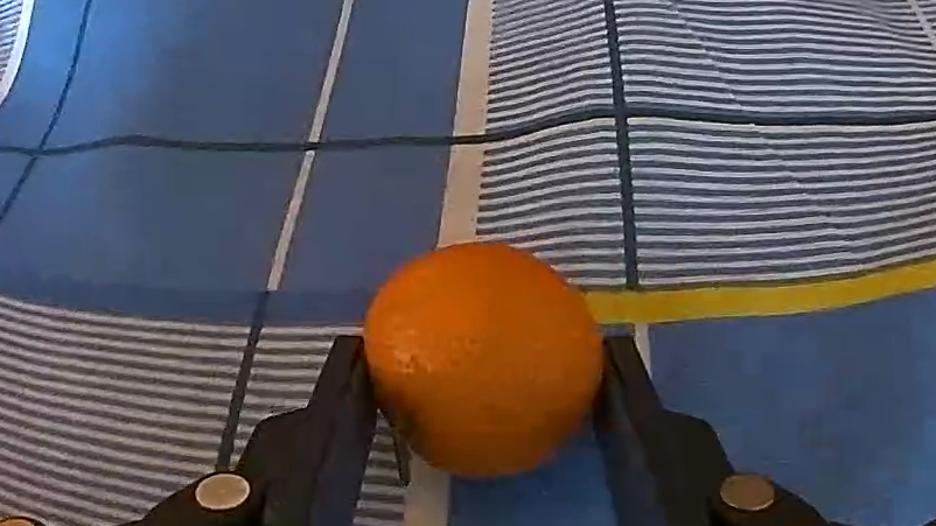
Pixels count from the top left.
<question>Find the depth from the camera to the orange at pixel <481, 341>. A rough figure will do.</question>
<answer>4 inches.</answer>
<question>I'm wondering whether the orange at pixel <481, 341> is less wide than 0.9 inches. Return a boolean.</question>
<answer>False</answer>
